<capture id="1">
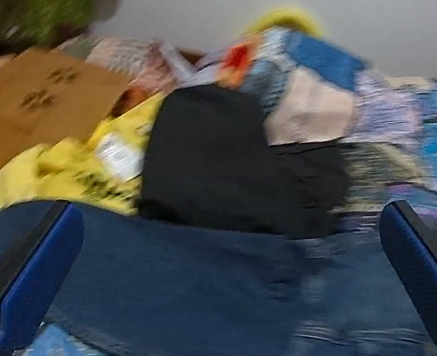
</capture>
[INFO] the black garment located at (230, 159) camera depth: 453 millimetres.
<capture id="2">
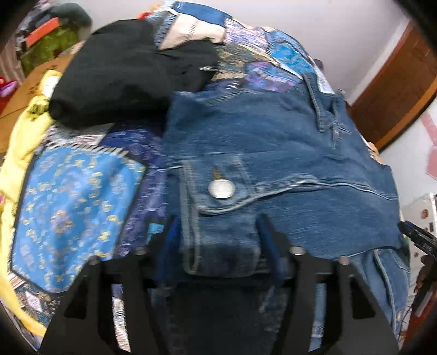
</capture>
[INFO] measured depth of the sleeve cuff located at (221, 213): 120 millimetres.
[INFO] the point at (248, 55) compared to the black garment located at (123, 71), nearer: The black garment located at (123, 71).
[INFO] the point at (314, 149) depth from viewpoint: 188 millimetres.
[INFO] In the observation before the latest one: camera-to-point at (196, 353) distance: 310 millimetres.
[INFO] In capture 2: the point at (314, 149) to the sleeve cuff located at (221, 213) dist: 150 millimetres.
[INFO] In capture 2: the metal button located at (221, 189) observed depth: 129 millimetres.
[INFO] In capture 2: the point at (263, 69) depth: 260 millimetres.
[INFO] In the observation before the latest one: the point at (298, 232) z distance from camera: 388 millimetres.
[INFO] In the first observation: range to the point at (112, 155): 487 millimetres.
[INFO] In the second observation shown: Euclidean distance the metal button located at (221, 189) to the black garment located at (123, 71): 183 millimetres.
